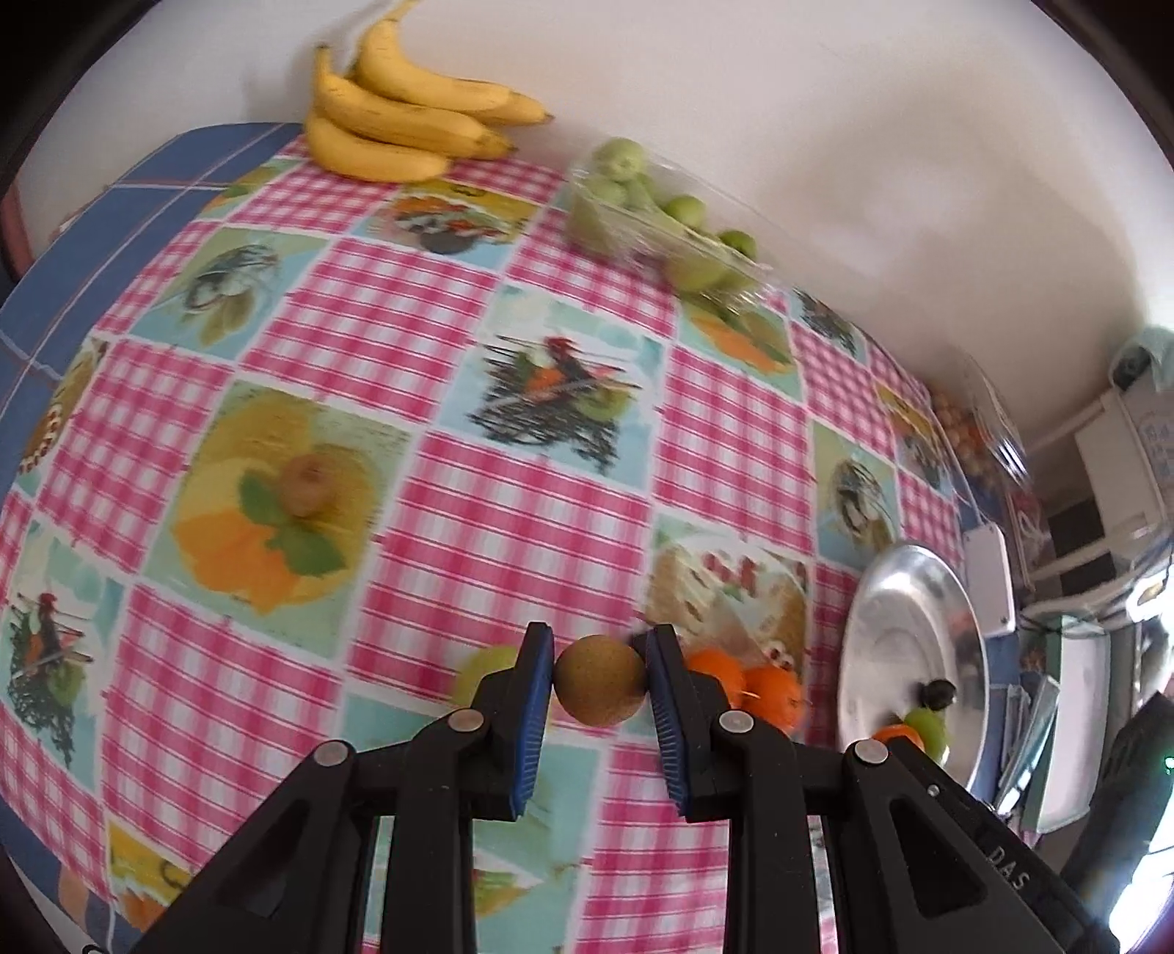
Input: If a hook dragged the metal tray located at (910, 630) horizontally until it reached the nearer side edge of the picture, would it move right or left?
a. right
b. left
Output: a. right
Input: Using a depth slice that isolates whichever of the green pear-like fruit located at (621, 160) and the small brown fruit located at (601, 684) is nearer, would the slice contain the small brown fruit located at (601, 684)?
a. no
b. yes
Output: b. yes
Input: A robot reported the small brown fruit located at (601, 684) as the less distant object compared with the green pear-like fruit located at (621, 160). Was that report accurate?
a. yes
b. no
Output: a. yes
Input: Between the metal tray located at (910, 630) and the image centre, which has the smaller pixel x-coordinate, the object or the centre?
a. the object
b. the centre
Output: b. the centre
